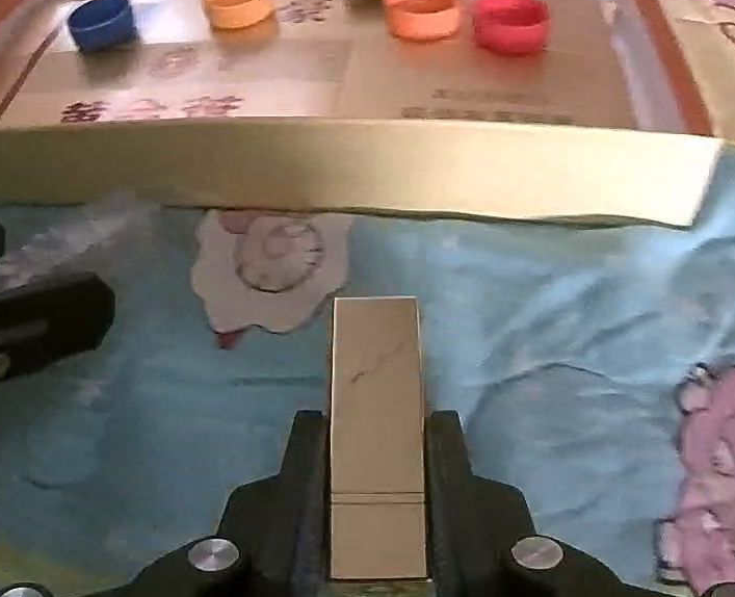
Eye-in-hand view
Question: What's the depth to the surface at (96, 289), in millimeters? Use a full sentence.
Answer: From the viewpoint of this photo, the surface at (96, 289) is 140 millimeters away.

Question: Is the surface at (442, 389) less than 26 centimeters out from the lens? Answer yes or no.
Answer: Yes.

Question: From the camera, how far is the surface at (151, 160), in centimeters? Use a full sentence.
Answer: In this image, the depth of the surface at (151, 160) is roughly 17.4 centimeters.

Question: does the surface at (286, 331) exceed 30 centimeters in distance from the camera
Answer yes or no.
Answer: No.

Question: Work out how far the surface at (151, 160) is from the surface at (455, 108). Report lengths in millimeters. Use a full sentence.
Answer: The actual distance between the surface at (151, 160) and the surface at (455, 108) is close to 99 millimeters.

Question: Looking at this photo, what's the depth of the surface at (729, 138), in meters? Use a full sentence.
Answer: Seen from the camera, the surface at (729, 138) lies at a depth of 0.187 meters.

